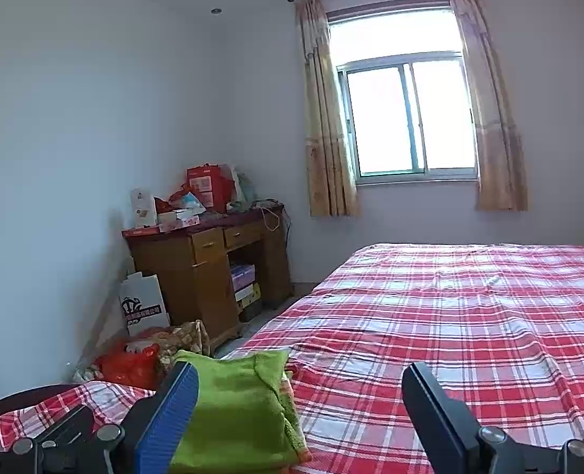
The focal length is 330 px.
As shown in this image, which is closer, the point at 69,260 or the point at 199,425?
the point at 199,425

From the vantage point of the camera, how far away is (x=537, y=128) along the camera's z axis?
159.6cm

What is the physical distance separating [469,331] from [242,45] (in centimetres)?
277.3

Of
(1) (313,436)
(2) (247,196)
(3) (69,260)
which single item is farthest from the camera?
(2) (247,196)

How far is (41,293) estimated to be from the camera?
127.3cm

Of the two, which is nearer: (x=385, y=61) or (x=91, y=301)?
(x=91, y=301)

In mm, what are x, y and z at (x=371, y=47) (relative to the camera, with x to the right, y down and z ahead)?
(573, -1432, 2107)

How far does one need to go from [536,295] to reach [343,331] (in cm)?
53.1

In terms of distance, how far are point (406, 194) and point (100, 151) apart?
6.398ft

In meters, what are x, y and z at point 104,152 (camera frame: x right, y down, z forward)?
(-1.091, -0.529, 1.663)

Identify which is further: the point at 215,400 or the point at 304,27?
the point at 304,27

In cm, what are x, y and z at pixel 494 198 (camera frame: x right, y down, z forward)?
(126.9, -28.0, 178.2)

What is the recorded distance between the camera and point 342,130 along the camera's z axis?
2185 millimetres

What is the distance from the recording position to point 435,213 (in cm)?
205.9

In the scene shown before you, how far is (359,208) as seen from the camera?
228.0 centimetres

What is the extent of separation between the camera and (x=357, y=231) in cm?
231.2

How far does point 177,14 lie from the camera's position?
210.1cm

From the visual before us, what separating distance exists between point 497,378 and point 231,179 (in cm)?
223.8

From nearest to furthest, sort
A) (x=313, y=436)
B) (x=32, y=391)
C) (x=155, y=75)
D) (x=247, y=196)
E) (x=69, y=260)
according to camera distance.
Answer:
1. (x=313, y=436)
2. (x=32, y=391)
3. (x=69, y=260)
4. (x=155, y=75)
5. (x=247, y=196)

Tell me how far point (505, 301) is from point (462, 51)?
1.883m

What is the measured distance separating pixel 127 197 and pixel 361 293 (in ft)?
5.153

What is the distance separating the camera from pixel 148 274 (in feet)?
5.895

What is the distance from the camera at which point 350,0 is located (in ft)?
6.695
